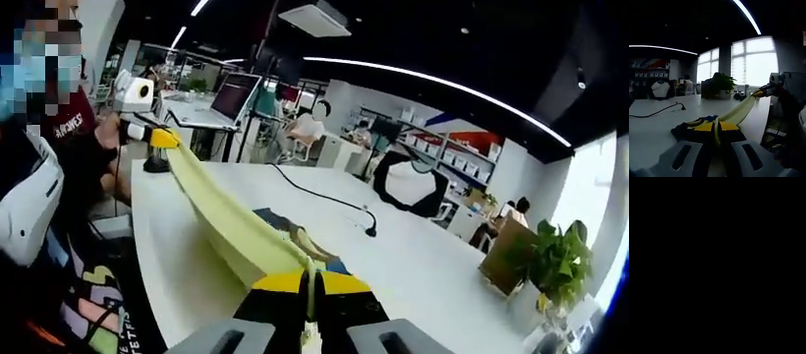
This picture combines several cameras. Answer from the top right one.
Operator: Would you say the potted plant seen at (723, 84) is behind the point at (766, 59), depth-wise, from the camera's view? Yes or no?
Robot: No
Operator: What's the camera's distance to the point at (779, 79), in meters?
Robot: 0.285
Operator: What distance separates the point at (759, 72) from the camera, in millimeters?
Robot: 2252
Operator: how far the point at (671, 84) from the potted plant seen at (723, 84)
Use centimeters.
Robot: 83.4
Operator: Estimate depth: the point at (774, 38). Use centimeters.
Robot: 161.4
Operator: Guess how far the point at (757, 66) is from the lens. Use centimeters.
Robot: 227.7
